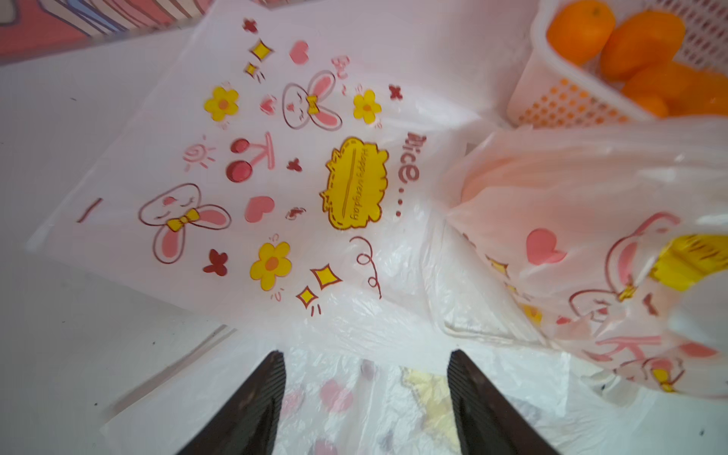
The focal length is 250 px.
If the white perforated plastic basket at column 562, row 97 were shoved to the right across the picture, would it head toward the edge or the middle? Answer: the edge
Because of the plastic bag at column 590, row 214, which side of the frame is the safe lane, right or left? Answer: left
